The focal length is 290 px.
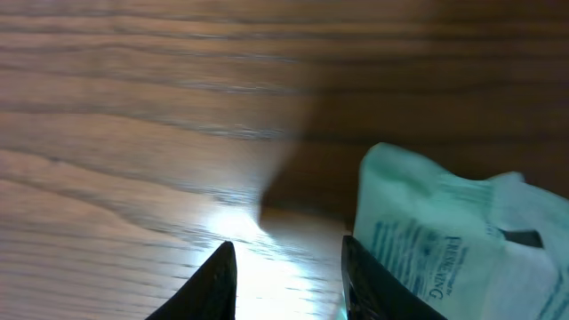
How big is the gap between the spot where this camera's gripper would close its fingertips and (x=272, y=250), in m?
0.020

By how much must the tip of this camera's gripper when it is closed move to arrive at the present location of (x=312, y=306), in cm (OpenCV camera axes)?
(1.2, 2.4, 2.0)

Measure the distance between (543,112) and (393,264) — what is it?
0.070 metres

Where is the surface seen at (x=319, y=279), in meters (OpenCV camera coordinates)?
(0.015, 0.047, 0.113)

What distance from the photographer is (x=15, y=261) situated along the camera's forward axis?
13.5cm

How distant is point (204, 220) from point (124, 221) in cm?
3.6

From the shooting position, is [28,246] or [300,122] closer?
[300,122]

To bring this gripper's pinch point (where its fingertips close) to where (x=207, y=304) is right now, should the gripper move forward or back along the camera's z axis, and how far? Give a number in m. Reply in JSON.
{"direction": "back", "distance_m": 0.033}

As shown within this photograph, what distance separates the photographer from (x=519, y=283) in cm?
9.4

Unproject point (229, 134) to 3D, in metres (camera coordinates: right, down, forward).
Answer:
(-0.020, -0.009, 0.110)

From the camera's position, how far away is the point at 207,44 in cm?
10.7

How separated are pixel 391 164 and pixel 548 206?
0.164 ft

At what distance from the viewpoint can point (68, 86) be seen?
0.118 meters

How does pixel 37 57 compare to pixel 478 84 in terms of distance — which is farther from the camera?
pixel 37 57

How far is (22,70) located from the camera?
0.393 ft

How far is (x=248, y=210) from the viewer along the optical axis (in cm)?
11.3

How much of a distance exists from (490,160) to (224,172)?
9.5 centimetres

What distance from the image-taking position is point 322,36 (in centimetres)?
10.0

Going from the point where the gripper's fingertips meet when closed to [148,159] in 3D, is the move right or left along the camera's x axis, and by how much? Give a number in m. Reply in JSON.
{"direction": "left", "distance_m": 0.054}

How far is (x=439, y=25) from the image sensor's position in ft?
0.308

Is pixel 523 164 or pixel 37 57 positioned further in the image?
pixel 37 57

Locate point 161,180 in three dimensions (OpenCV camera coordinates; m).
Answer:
(-0.049, 0.009, 0.117)

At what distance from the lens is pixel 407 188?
0.098 meters

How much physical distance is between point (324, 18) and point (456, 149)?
64mm

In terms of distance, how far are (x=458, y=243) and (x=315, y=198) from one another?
5.0 cm
